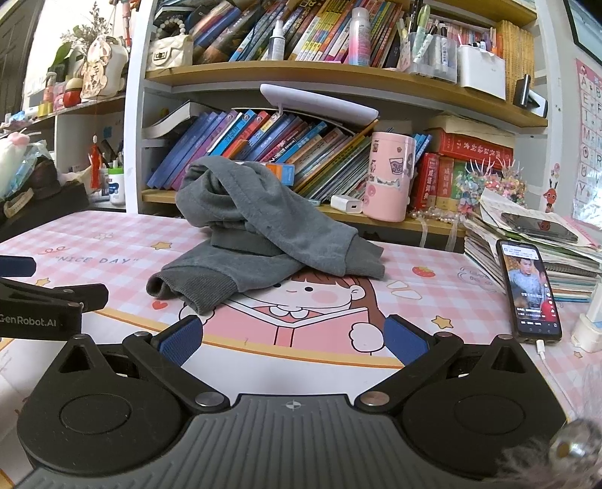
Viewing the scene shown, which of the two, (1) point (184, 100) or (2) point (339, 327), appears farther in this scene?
(1) point (184, 100)

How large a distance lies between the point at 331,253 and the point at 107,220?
1.585ft

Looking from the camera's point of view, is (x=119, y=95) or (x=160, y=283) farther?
(x=119, y=95)

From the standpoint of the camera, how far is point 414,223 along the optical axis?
50.6 cm

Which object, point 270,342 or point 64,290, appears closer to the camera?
point 64,290

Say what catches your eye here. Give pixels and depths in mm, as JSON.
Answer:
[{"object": "mat", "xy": [433, 297], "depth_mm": 315}, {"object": "lit phone", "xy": [531, 290], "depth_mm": 246}, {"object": "pink cup", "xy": [389, 175], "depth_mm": 466}]

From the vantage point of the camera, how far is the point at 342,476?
0.035 metres

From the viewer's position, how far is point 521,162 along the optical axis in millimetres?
472

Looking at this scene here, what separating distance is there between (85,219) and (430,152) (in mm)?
816

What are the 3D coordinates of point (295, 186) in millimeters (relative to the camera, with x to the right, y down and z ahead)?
(9, -132, 578)

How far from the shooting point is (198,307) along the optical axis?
24.7cm

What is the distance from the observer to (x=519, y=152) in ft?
1.560

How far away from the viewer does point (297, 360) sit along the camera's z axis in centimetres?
20.8

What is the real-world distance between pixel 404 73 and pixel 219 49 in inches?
15.70

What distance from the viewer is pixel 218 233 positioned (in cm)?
39.1

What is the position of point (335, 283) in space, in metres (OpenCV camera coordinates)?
(0.054, 0.041, 0.337)

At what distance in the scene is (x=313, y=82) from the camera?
53.6 centimetres

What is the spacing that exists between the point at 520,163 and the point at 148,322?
2.523 feet
